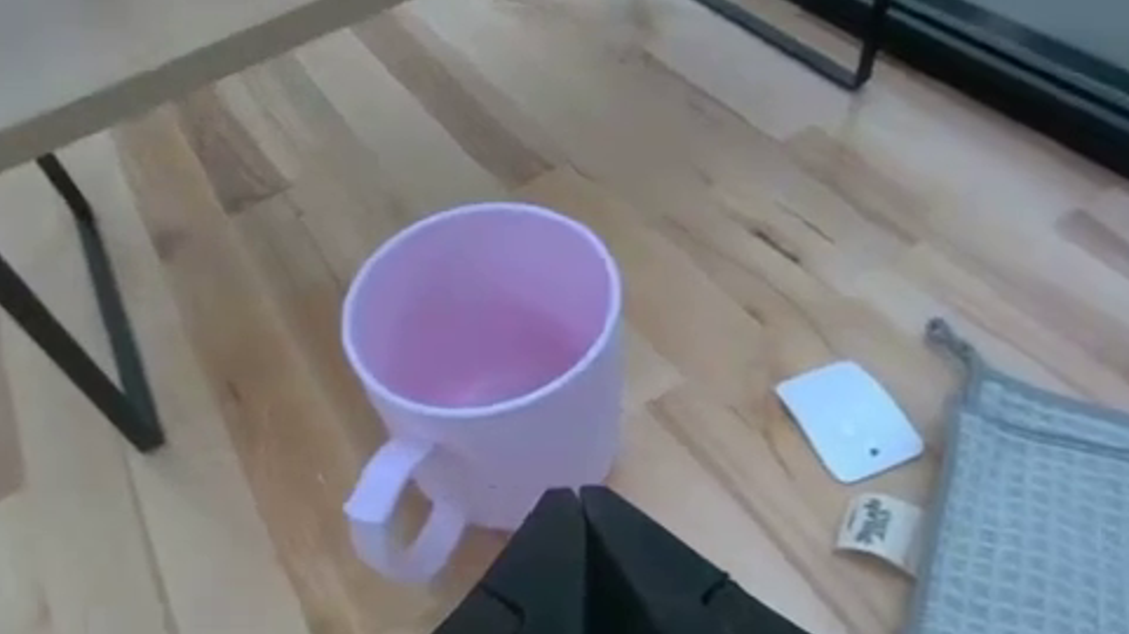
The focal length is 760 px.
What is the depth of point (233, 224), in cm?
41.9
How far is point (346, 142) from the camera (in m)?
0.448
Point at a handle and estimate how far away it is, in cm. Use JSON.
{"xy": [411, 564], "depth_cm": 24.4}
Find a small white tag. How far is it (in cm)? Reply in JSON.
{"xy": [881, 522], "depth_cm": 26.0}
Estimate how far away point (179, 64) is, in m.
0.235
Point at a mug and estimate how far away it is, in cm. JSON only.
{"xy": [484, 297], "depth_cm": 27.9}
